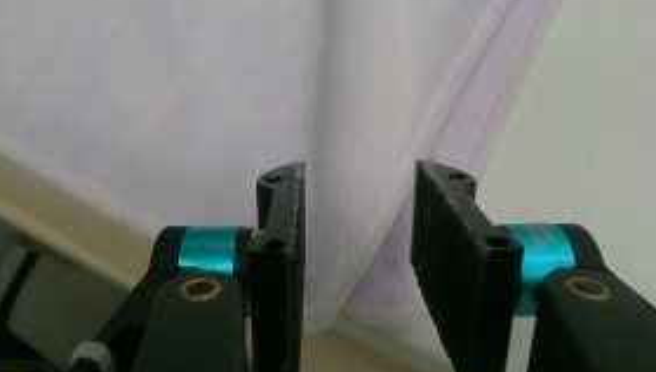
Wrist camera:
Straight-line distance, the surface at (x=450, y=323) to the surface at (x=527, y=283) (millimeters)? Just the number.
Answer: 16
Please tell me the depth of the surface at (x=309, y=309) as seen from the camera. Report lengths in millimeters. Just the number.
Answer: 134
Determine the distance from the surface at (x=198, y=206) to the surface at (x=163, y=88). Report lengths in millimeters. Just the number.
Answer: 57
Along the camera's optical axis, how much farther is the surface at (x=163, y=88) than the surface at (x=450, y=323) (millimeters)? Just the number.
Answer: 105
